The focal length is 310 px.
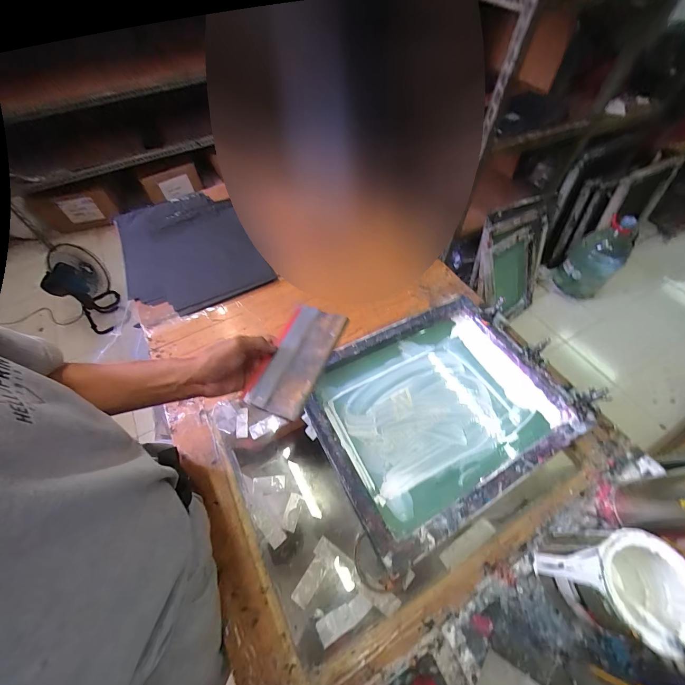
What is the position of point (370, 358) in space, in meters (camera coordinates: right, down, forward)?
(0.058, 0.032, 0.636)

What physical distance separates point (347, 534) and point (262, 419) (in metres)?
0.252

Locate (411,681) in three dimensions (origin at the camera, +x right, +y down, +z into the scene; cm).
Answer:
(9.3, 45.2, 40.7)

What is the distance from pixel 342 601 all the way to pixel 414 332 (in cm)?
49.2

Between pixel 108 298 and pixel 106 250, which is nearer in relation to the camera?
pixel 108 298

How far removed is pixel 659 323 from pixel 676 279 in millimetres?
583

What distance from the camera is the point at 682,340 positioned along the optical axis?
5.108ft

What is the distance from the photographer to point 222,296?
765 mm

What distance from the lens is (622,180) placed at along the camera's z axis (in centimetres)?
154.0

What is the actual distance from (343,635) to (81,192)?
2279mm

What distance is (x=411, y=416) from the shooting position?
0.570 meters

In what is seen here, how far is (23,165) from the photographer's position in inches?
55.99

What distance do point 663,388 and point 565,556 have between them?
1.544m

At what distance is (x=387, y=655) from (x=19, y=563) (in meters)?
0.460

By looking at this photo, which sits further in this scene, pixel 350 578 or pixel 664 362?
pixel 664 362

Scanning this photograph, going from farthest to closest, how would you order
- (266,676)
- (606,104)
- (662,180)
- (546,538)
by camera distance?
(662,180) → (606,104) → (546,538) → (266,676)

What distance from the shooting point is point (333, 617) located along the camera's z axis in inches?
17.52

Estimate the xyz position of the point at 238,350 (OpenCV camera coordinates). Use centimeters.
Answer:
(-14.0, 1.1, 40.9)

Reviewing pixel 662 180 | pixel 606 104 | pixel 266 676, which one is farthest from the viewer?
pixel 662 180

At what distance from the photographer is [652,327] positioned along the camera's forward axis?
1.609 metres

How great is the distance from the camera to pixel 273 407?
1.325 feet

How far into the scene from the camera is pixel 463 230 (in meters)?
1.569
